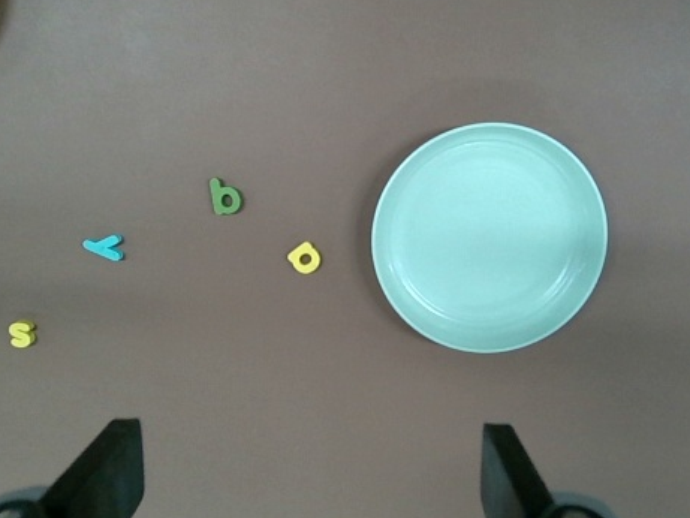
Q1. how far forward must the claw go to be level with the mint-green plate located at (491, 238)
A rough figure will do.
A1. Roughly 35 centimetres.

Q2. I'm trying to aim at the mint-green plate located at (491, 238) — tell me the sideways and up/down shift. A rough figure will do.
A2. 13 centimetres right and 1 centimetre up.

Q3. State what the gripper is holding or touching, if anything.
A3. The gripper's jaws are open and don't appear to be holding or touching anything.

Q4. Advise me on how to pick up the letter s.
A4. Close the fingertips gently on its opposite outer edges, keeping them low because the letter is small and lies flat on the surface.

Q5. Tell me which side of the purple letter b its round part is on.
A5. The letter b is green, not purple, and its round part is on the right in this view.

